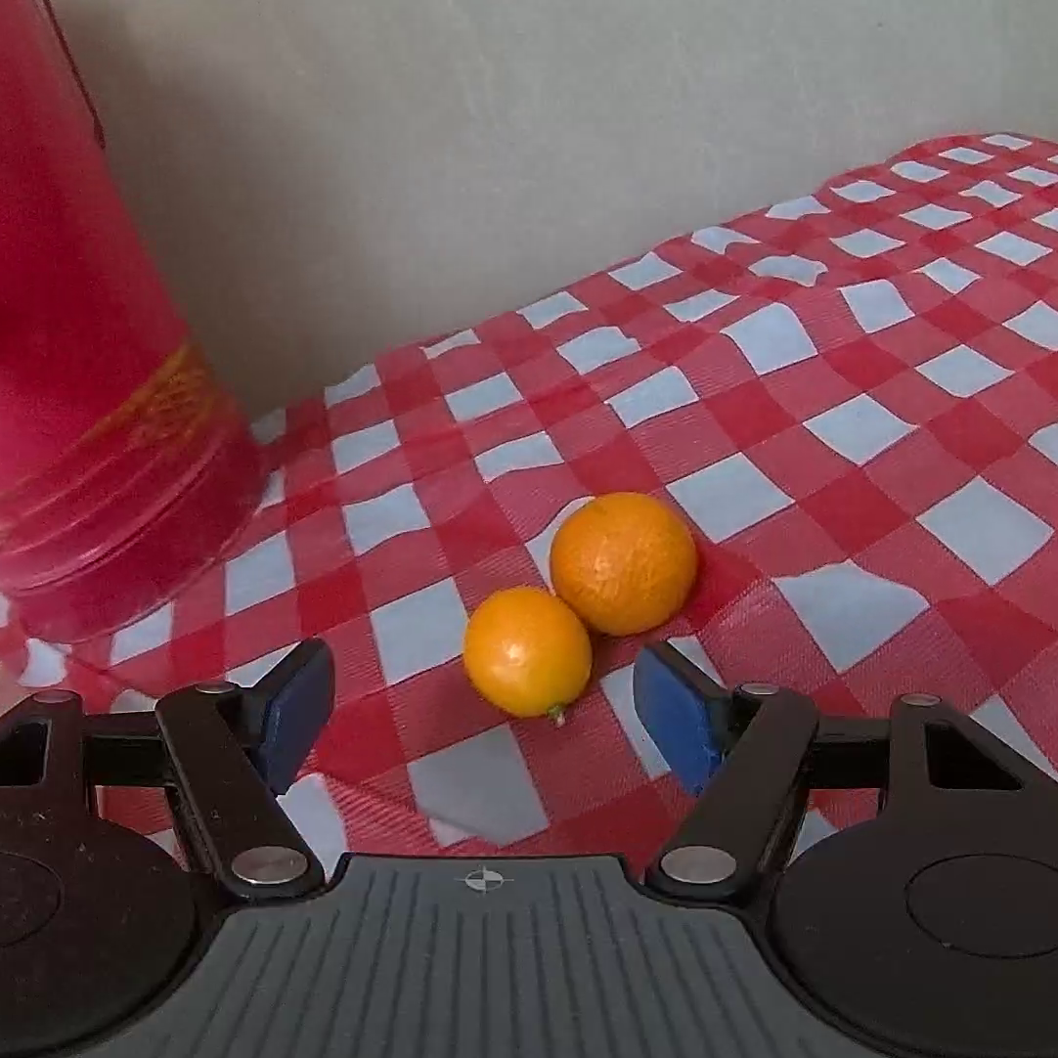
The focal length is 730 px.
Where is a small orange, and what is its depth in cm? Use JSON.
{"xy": [623, 559], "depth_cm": 18.4}
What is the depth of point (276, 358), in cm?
39.8
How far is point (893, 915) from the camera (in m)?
0.048
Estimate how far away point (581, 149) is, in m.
0.382
